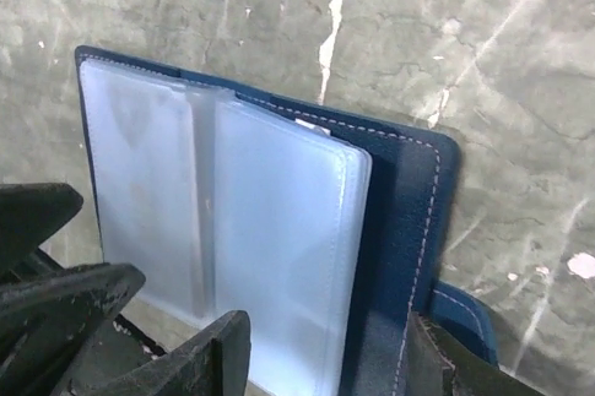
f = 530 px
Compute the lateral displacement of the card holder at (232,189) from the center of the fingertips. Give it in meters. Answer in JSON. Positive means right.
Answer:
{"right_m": -0.032}
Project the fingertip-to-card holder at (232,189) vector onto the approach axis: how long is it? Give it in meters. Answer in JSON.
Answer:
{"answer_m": 0.045}
